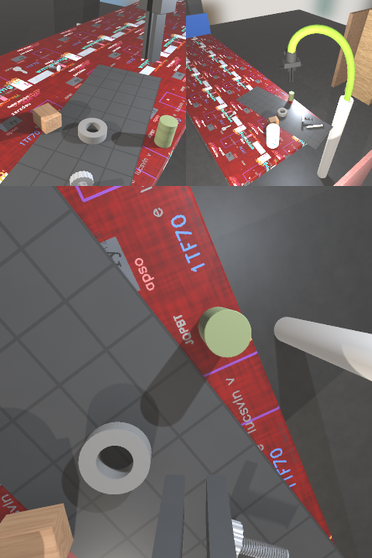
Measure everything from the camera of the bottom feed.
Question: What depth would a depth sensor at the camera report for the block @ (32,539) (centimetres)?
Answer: around 31.8 centimeters

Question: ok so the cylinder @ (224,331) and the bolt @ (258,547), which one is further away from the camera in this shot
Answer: the bolt

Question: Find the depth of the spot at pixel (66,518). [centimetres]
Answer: around 35.2 centimeters

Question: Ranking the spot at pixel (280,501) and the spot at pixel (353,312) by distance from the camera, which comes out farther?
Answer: the spot at pixel (353,312)

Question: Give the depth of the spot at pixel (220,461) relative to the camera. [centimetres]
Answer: around 35.0 centimeters

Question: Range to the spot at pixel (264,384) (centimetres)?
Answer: around 33.6 centimeters

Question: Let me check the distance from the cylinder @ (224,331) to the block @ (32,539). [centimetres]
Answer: around 23.7 centimeters

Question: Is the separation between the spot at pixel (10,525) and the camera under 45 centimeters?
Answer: yes

